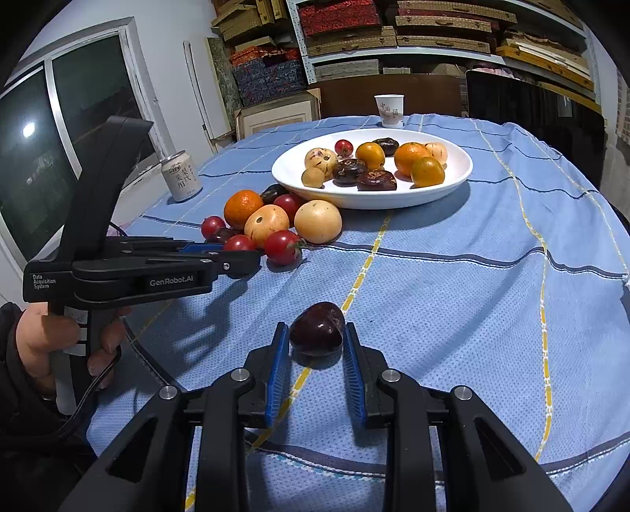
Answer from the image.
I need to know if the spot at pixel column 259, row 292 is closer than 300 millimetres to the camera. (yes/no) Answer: Yes
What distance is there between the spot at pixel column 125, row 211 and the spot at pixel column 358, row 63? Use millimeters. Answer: Measured point to point, the spot at pixel column 125, row 211 and the spot at pixel column 358, row 63 are 1560 millimetres apart.
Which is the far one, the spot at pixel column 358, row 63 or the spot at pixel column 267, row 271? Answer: In terms of distance to the camera, between the spot at pixel column 358, row 63 and the spot at pixel column 267, row 271 the larger belongs to the spot at pixel column 358, row 63.
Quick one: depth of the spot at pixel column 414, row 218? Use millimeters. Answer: From the look of it, the spot at pixel column 414, row 218 is 215 millimetres from the camera.
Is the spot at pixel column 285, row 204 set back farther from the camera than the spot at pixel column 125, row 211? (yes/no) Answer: No
